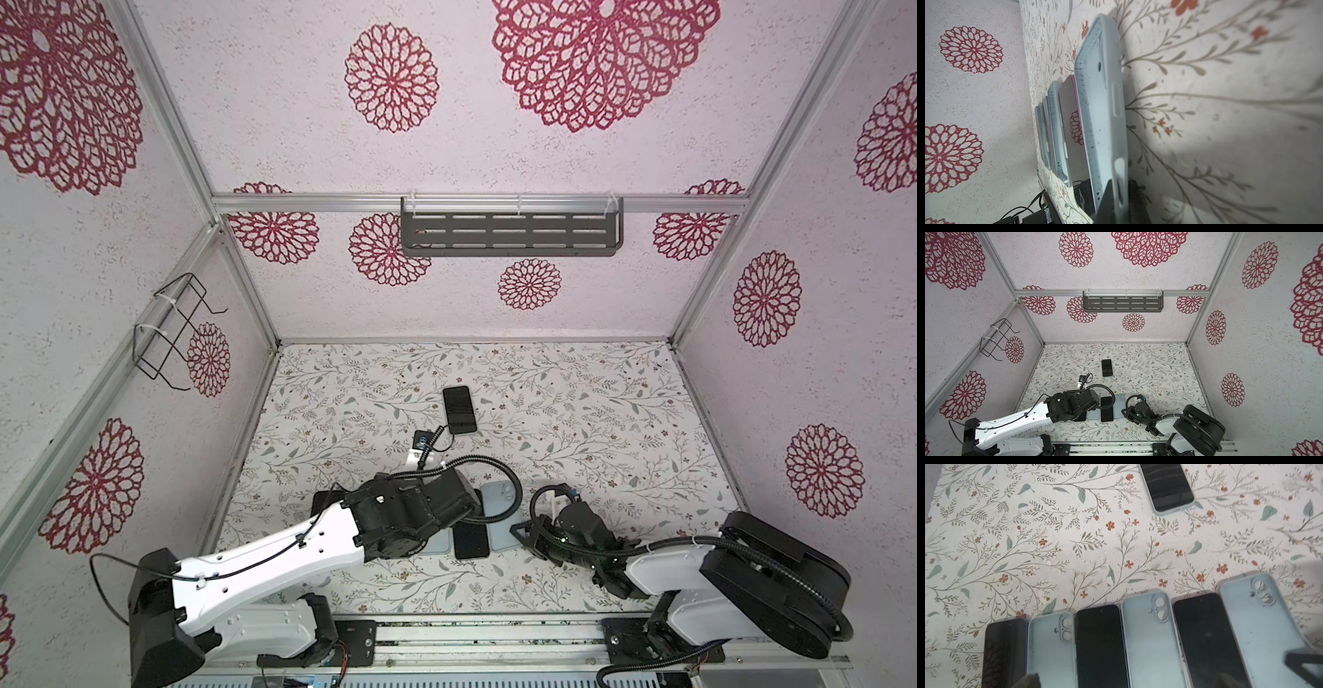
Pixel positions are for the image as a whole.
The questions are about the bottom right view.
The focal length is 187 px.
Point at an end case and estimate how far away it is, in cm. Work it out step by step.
Pixel: (1263, 638)
Opposite edges: (1238, 651), (1298, 631)
Span in the image = sqrt((1298 - 1238)^2 + (651 - 631)^2) = 63 px
Real span: about 8.4 cm
Depth = focal length * real span / span in the image = 187 * 8.4 / 63 = 24.9 cm
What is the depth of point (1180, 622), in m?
0.266
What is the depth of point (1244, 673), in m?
0.240
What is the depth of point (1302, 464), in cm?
32.5
